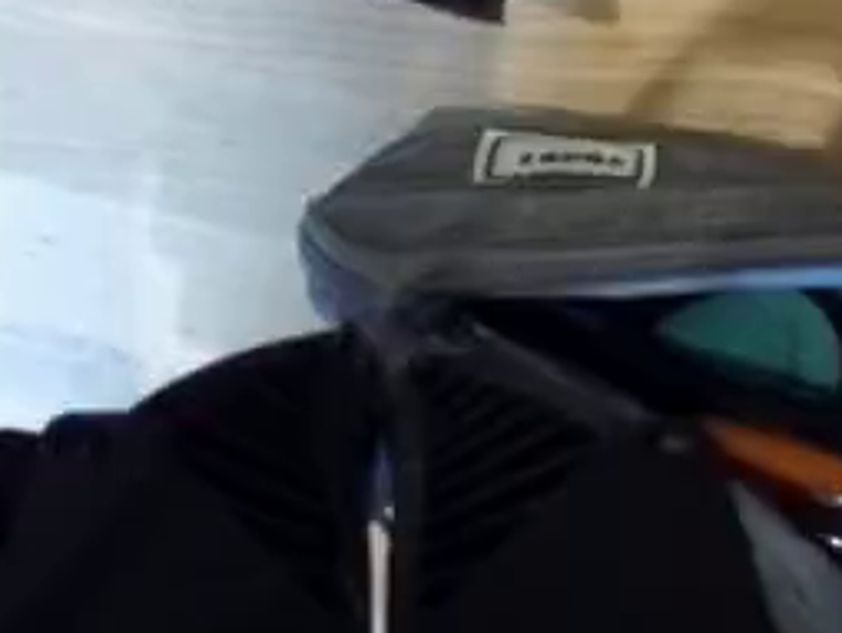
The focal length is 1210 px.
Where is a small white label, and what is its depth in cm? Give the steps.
Pixel: (522, 154)
Endpoints: (479, 157), (654, 160)
Apparent span = √((654 − 479)² + (160 − 157)²) = 175 px
True span ≈ 3.4 cm
Depth = focal length × true span ÷ apparent span = 1210 × 3.4 ÷ 175 = 23.5 cm
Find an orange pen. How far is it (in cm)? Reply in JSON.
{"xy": [800, 465], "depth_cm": 23.0}
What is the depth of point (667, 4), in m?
0.297
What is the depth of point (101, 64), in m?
0.358
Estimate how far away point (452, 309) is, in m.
0.213
